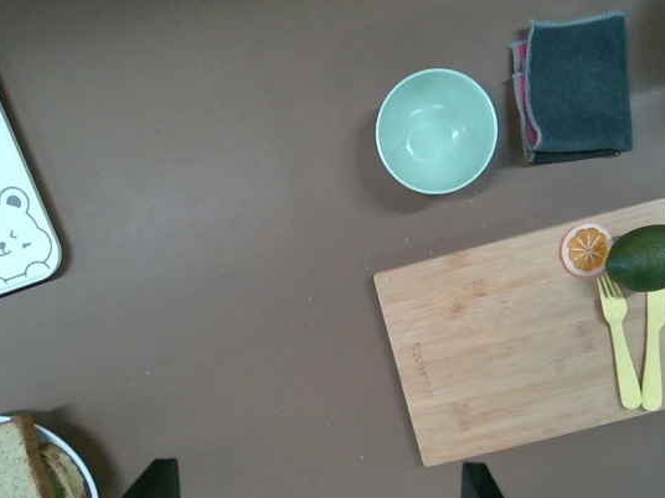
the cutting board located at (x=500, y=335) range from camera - 54.0 centimeters.
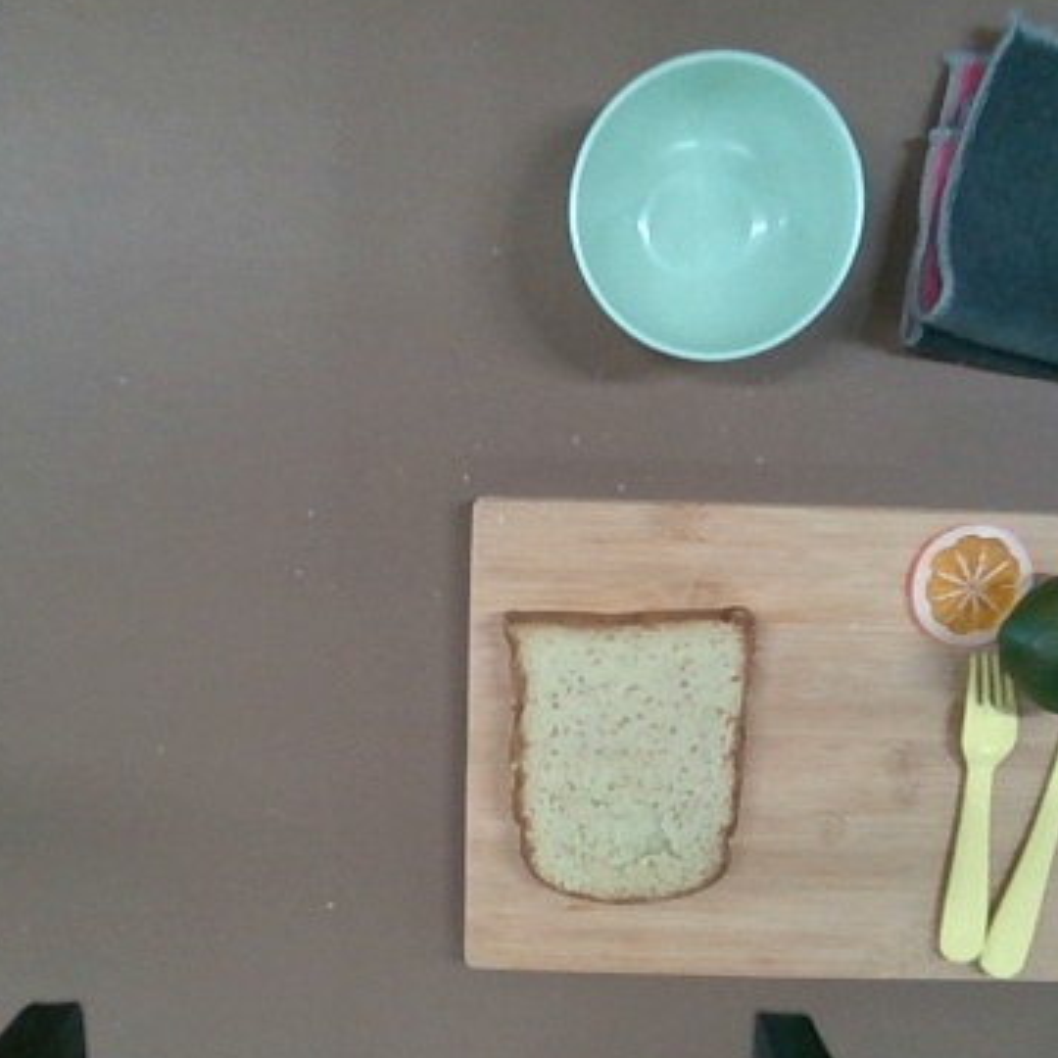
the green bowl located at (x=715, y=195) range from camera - 49.5 centimeters.
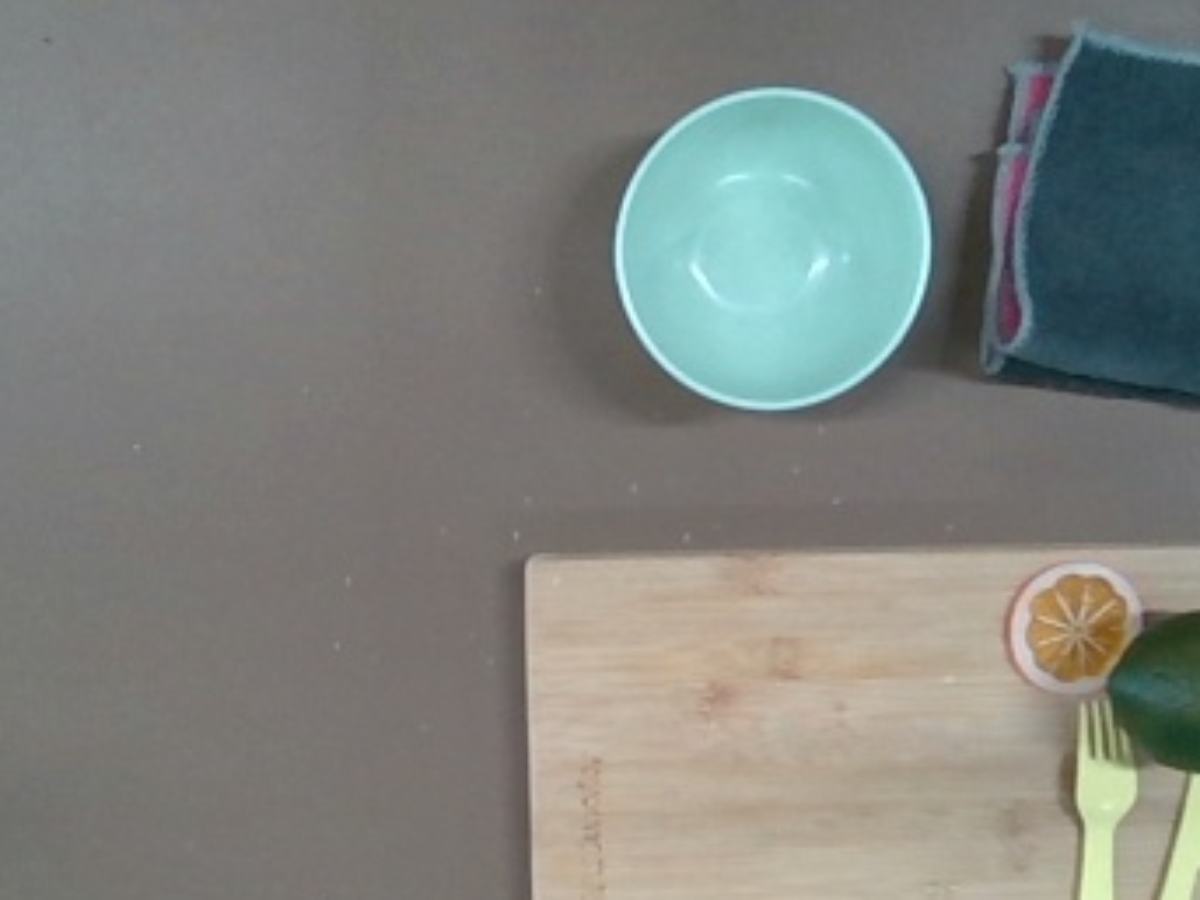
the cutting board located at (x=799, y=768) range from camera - 58.7 centimeters.
